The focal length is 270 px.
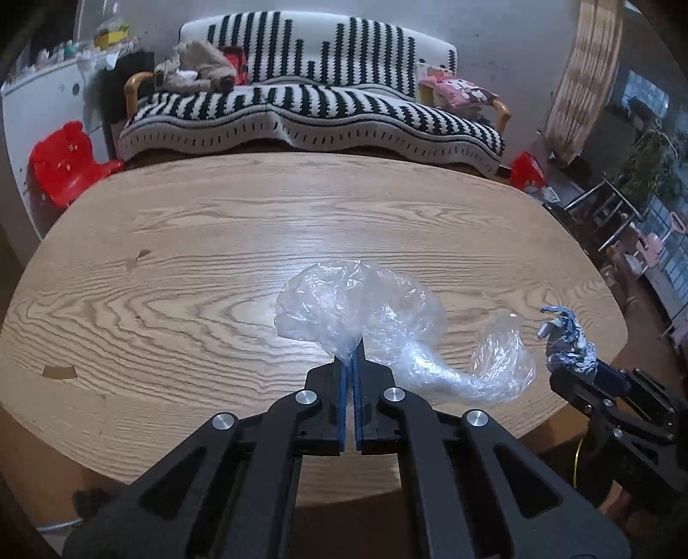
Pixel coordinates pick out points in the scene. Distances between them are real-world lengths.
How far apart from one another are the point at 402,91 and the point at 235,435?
5.122 feet

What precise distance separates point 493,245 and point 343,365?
0.375 metres

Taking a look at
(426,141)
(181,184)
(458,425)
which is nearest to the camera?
(458,425)

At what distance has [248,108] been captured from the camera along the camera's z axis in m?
0.716

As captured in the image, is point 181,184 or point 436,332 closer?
point 436,332

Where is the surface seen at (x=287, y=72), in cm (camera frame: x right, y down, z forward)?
(-28.5, -102.3, 99.6)

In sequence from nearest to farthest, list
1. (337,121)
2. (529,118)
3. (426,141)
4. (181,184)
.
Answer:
(181,184), (337,121), (426,141), (529,118)

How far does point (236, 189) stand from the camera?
14.45 inches

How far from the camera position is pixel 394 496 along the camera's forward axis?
14.5 cm

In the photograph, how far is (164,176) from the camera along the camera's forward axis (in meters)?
0.380

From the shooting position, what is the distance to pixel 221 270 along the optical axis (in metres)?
0.261

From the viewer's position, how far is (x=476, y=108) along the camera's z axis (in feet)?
3.260

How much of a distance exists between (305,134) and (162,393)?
87.6 centimetres

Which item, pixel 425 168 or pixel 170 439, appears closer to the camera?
pixel 170 439

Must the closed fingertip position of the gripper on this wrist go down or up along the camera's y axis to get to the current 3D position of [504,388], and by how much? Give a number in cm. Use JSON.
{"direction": "down", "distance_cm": 2.4}

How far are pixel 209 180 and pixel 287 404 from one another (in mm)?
421

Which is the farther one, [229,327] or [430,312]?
[229,327]

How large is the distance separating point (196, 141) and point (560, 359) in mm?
1042

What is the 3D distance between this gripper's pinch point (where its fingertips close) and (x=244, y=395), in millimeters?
110

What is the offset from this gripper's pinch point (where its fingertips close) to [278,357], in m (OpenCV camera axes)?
(-0.055, 0.031, 0.080)

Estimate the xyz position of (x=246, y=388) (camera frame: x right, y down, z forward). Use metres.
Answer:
(-0.078, 0.087, 0.187)

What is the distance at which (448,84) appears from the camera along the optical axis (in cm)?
97.0

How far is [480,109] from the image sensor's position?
100.7cm

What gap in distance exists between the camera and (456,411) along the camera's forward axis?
0.624 feet

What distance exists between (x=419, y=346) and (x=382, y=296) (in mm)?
32

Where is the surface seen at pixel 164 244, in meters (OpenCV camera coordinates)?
(-0.225, -0.043, 0.273)

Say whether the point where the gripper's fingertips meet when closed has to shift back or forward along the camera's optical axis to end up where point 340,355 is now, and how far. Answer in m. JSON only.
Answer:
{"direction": "back", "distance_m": 0.021}
